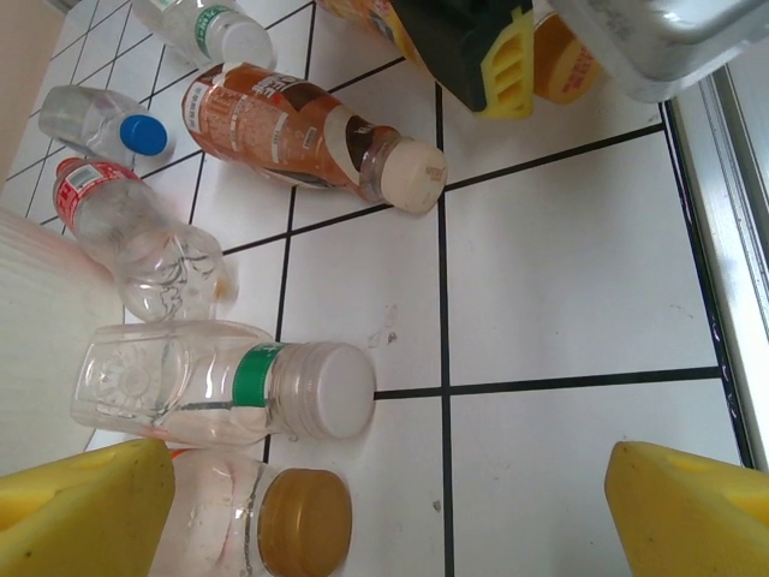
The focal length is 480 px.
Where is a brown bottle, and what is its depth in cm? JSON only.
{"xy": [268, 120], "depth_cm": 24.4}
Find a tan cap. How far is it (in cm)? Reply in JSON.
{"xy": [305, 517], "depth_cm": 17.7}
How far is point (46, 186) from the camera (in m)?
0.522
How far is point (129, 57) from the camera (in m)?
0.518
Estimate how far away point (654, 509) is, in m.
0.079
